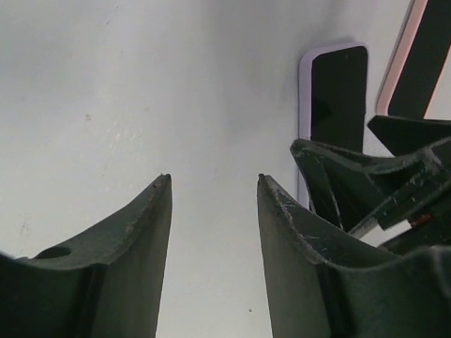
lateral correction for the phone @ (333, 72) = Right
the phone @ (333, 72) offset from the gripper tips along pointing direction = 15 centimeters
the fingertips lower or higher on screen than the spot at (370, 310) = Higher
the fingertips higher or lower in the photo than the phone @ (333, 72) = Lower
